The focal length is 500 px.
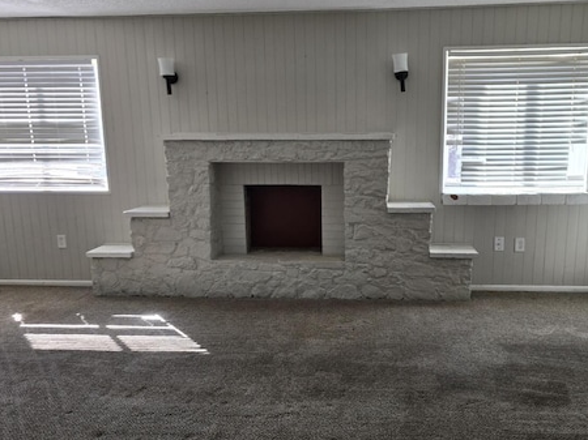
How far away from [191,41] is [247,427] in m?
3.29

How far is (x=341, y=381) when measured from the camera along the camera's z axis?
8.85ft

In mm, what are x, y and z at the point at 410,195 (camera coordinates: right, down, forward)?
(1021, -213, 4281)

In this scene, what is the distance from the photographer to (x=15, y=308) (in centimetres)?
413

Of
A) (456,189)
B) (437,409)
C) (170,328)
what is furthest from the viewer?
(456,189)

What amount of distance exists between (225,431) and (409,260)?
89.7 inches

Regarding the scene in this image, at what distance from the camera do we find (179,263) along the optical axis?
170 inches

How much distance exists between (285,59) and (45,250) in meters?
2.82

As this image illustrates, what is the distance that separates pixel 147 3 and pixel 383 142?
83.9 inches

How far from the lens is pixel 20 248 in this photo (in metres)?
4.77

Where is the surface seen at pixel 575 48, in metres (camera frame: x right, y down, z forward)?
(2.28, -1.38, 3.95)

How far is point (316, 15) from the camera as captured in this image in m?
4.18

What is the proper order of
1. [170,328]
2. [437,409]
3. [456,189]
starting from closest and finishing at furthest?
[437,409] < [170,328] < [456,189]

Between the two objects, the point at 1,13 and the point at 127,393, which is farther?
the point at 1,13

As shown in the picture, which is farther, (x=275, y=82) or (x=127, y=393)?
(x=275, y=82)

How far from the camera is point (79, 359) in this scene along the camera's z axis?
3.09 metres

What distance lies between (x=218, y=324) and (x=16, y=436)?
1542mm

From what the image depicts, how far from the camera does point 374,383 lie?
2668 mm

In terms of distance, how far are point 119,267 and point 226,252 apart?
36.3 inches

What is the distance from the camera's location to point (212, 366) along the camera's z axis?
295cm

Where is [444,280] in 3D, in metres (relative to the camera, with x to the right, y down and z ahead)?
(1.25, 0.50, 4.02)

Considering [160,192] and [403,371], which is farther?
[160,192]

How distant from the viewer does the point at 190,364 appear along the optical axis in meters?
2.97
